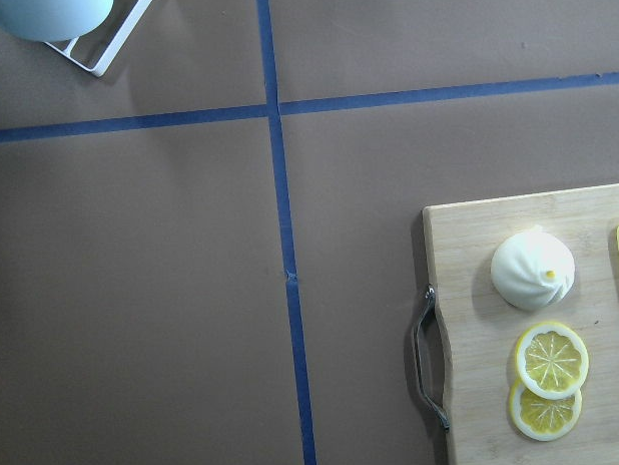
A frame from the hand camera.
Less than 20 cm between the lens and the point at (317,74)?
no
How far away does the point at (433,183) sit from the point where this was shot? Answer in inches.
14.5 in
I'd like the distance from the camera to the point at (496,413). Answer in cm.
35.5 cm
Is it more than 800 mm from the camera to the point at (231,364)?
no
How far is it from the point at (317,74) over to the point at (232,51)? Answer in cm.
6.7 cm
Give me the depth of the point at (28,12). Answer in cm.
24.9 cm
